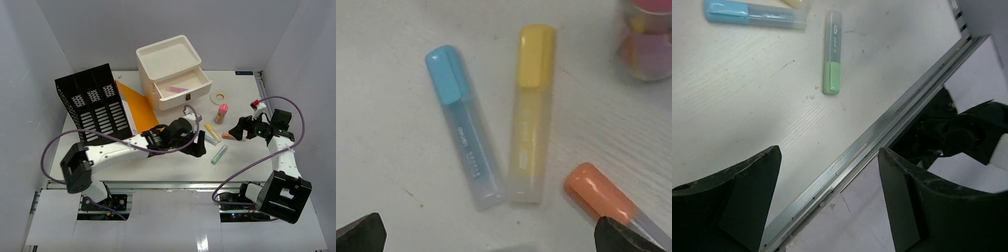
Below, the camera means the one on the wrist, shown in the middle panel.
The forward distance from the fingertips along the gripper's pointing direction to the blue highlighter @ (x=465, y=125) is 11.7 centimeters.
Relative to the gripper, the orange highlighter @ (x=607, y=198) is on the right.
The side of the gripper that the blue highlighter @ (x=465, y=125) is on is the left.
